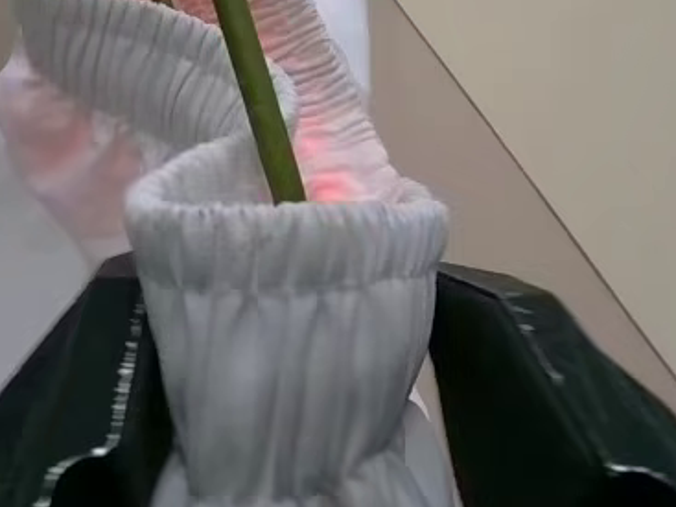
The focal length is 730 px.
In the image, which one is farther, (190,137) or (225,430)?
(190,137)

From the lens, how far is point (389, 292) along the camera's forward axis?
71 millimetres

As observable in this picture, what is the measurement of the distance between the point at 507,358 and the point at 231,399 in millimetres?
26

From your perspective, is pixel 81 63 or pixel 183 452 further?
pixel 81 63

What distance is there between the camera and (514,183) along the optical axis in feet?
1.183

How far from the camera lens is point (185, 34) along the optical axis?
9.2 centimetres

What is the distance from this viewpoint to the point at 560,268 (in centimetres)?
34.4

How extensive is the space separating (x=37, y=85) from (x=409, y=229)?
0.071 metres

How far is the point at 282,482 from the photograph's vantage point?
67mm

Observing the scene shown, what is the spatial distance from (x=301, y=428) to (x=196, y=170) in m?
0.029

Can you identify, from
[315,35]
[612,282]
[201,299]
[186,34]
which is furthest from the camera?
[612,282]

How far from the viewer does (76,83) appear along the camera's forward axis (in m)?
0.106

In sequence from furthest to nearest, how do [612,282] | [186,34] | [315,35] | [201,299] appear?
1. [612,282]
2. [315,35]
3. [186,34]
4. [201,299]

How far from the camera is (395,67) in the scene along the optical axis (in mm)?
368

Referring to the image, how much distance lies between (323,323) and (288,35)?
8.3 centimetres

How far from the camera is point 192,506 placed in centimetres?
6.6

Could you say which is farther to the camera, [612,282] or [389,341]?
[612,282]

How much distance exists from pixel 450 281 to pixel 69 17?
6.3 cm

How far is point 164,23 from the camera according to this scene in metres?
0.093

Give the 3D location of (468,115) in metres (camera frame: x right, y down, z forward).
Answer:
(0.064, -0.070, 0.372)

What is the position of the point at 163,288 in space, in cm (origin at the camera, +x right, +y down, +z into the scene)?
(-1.6, 0.3, 6.3)

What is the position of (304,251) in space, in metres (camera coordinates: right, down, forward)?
(-0.003, 0.000, 0.063)
